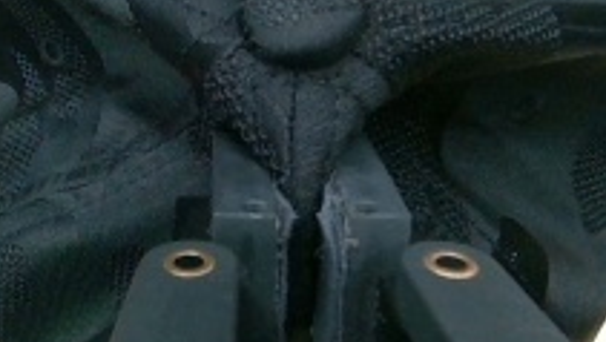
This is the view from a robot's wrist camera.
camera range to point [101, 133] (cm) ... 11.5
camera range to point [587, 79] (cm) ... 12.0
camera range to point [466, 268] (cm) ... 7.9
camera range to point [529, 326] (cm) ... 6.9
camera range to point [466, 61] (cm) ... 9.7
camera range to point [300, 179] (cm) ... 8.9
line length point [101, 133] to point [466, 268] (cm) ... 7.0
